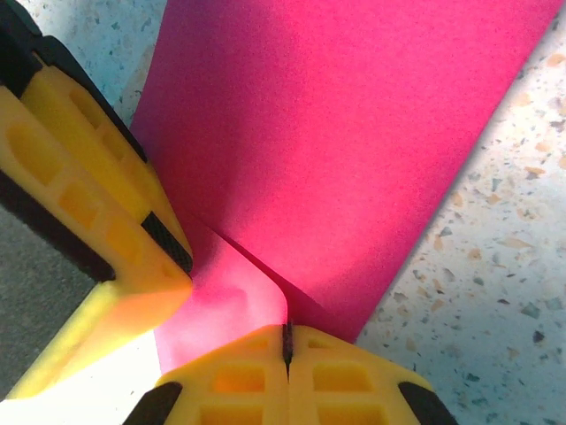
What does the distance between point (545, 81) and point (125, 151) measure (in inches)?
4.00

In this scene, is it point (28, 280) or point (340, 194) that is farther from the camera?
point (340, 194)

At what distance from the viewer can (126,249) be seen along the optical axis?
0.07m

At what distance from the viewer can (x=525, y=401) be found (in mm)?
75

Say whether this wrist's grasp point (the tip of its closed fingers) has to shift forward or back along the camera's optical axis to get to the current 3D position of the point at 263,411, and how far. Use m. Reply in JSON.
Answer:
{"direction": "back", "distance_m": 0.038}

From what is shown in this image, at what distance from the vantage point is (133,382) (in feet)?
0.39

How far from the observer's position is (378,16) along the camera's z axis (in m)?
0.08

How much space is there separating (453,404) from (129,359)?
0.335 feet

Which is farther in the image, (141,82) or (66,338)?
(141,82)

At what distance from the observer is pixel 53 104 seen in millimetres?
76

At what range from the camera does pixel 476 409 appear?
0.08 m

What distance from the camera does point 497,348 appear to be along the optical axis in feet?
0.25

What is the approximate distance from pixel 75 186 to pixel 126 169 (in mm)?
27

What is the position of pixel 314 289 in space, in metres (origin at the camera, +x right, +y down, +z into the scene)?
(0.008, 0.019, 0.091)

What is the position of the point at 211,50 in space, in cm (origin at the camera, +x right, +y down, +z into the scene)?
(-2.1, -4.8, 9.9)

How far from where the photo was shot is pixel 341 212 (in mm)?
87

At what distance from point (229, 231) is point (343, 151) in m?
0.04

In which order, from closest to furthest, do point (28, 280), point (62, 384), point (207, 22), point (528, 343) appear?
point (28, 280) → point (528, 343) → point (207, 22) → point (62, 384)

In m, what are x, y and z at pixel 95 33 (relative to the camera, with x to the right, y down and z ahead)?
(-0.065, -0.063, 0.118)

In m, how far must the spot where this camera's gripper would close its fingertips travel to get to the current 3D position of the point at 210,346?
0.03

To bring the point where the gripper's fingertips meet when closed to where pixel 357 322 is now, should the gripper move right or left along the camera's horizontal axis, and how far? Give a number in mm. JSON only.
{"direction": "right", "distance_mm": 17}

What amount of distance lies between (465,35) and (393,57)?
15mm

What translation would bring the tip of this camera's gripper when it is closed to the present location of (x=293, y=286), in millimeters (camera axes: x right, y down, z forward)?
(1, -16, 1)

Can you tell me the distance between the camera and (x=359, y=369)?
0.227 feet

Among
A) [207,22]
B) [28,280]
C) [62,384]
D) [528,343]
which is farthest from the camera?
[62,384]

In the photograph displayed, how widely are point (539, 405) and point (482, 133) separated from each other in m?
0.06

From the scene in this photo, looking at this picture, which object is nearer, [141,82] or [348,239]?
[348,239]
